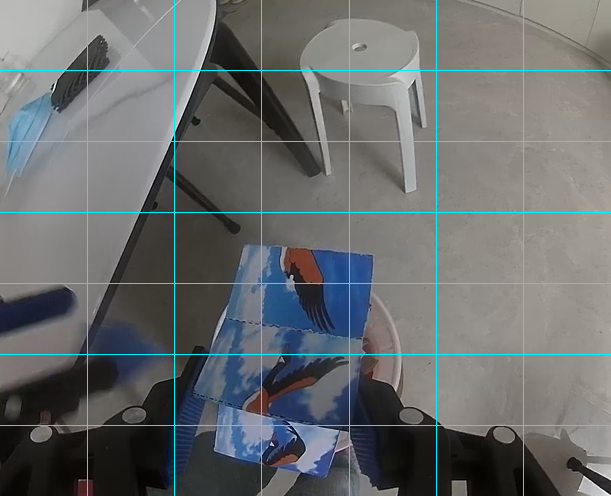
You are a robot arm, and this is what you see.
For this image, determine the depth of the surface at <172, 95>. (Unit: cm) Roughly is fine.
28 centimetres.
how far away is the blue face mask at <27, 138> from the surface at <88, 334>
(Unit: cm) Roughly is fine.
37 centimetres.
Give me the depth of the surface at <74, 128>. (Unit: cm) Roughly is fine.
33 centimetres.
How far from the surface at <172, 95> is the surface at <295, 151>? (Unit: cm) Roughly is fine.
69 centimetres.
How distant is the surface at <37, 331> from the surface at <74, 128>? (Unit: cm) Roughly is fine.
26 centimetres.
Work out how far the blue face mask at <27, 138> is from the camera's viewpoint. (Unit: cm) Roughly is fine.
34 centimetres.
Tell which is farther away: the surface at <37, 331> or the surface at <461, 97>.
The surface at <461, 97>.
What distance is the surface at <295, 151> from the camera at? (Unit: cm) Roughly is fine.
94 centimetres.
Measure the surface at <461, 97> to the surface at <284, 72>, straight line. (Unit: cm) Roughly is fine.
75 centimetres.
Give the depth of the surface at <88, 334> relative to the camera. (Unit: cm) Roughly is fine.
22 centimetres.
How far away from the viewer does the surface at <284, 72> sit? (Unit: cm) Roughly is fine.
129 centimetres.
